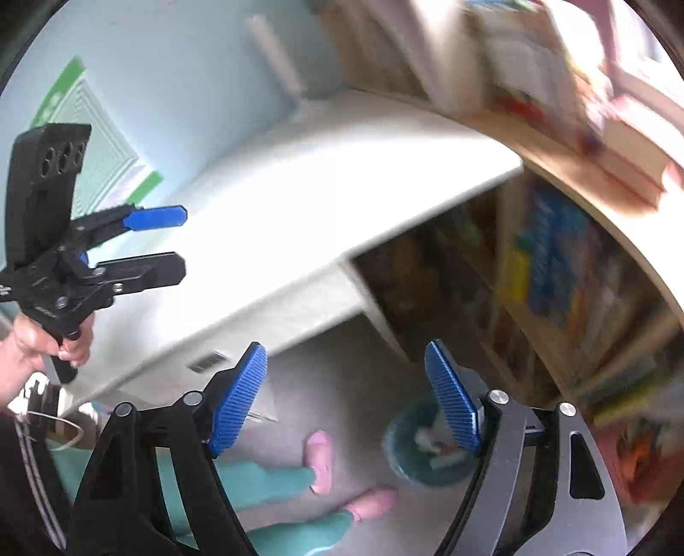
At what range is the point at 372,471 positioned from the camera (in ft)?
2.308

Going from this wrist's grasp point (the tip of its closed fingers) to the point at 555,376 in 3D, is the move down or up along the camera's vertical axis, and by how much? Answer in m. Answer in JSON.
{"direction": "down", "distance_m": 0.158}

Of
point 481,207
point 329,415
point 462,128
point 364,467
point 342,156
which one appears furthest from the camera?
point 329,415

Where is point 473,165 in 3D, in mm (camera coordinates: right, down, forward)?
(141, -123, 243)

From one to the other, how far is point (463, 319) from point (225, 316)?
0.857m

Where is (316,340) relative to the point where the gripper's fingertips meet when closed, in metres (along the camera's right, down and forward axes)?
(-0.114, 0.225, 0.966)

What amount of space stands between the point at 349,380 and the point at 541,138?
932 mm

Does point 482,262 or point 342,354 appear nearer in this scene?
point 482,262

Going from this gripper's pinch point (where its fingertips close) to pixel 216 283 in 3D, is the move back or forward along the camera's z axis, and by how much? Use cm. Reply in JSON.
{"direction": "forward", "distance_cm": 16.6}

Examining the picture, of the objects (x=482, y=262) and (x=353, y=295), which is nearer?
(x=353, y=295)

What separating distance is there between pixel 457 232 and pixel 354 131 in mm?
395

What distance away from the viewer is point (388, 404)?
2.719 ft

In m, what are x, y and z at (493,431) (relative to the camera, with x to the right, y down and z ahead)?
(0.046, 0.047, 0.062)

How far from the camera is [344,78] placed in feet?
2.137

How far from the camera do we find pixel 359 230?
249 millimetres

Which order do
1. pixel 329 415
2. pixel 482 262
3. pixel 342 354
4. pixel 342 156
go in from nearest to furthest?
pixel 342 156 < pixel 482 262 < pixel 329 415 < pixel 342 354

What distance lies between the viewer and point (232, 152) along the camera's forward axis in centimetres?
67.7

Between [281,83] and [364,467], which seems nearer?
[281,83]

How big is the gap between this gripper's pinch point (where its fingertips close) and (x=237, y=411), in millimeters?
63

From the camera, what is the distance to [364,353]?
3.219 ft

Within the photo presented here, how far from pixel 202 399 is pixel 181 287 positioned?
12.53 inches

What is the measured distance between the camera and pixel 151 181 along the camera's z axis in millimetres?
693

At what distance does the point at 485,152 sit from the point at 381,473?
904 mm

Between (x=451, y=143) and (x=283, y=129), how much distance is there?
0.478m

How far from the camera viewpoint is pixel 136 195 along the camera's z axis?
698 mm

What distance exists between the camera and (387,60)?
0.401 metres

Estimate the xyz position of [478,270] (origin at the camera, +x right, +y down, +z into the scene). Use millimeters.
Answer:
(327, -20, 581)
